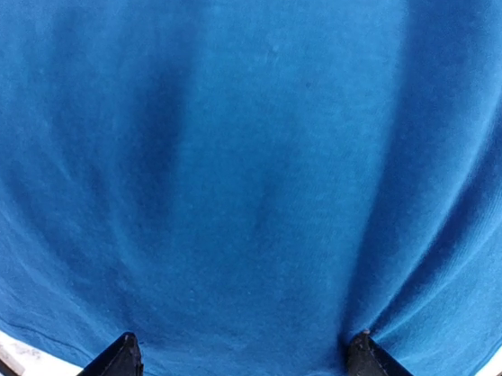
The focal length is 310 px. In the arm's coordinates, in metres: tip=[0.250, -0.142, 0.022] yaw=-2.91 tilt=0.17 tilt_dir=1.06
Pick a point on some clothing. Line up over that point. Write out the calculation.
Clothing: at (244, 175)
Where the gripper would land: (244, 350)
Offset right in the picture ≈ 0.000 m
Offset up in the picture ≈ 0.064 m
Picture right, in the arm's axes = (cos(yaw), sin(yaw)) = (cos(-2.91), sin(-2.91)) = (-0.973, -0.230)
Picture up, in the arm's axes = (-sin(yaw), cos(yaw)) = (0.230, -0.973)
Move = offset right × picture right + offset up × picture up = 0.000 × (-0.973, -0.230) + 0.064 × (0.230, -0.973) = (0.015, -0.062) m
Target = tip + move = (0.250, -0.142) + (0.015, -0.062) = (0.265, -0.204) m
Distance to move = √(0.015² + (-0.062)²) = 0.064 m
Lined up already (within 0.02 m)? 0.064 ≥ 0.02, so no
